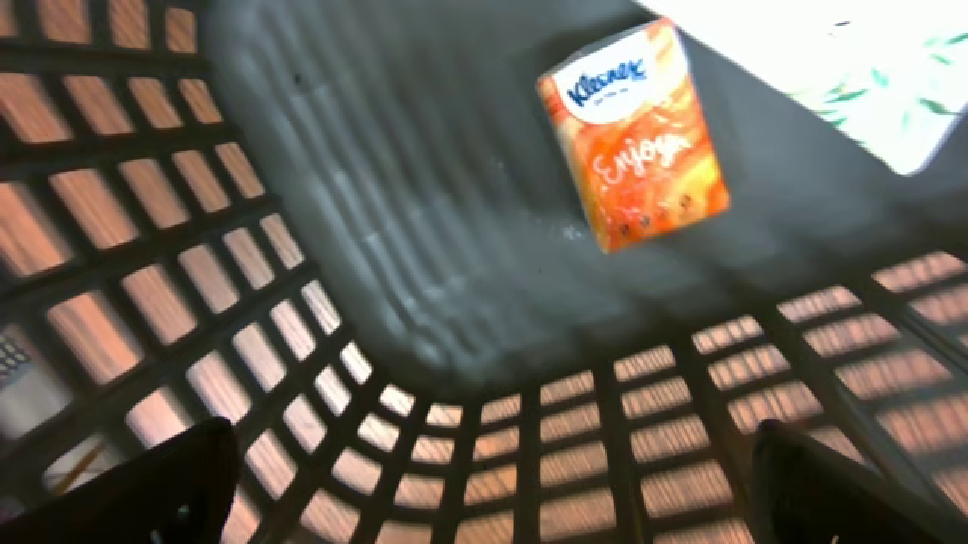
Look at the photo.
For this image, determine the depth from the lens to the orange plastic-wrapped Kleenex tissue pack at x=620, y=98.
About 18.1 centimetres.
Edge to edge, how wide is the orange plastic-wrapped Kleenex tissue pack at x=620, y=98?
About 5.1 centimetres across.
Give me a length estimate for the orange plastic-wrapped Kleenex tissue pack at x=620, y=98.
Looks like 7.5 centimetres.
